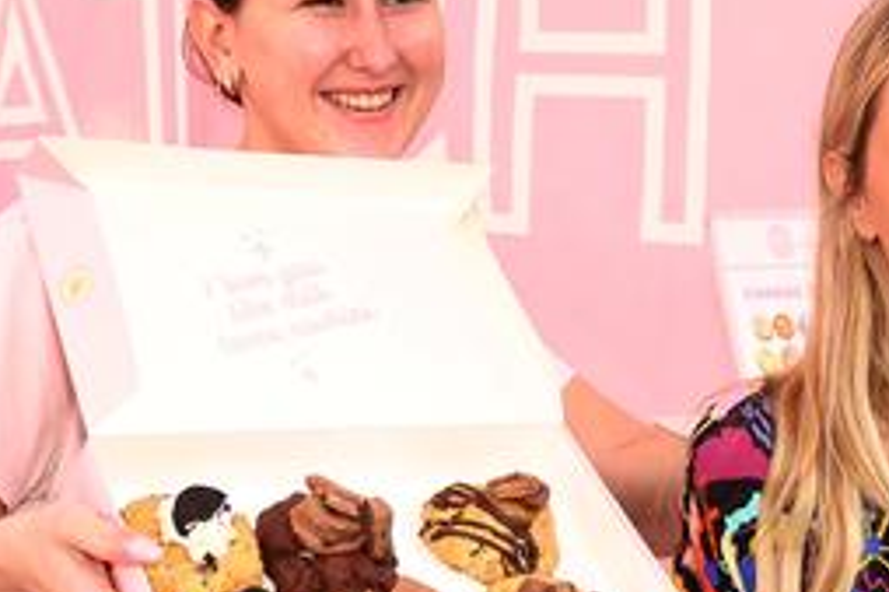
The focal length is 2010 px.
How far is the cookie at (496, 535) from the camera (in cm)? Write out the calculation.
Edges: (418, 529), (555, 529)
Actual size ~ 10.9 cm
Size in the image = 555 - 418 = 137 px
Depth = focal length * actual size / size in the image = 2010 * 10.9 / 137 = 159.9 cm
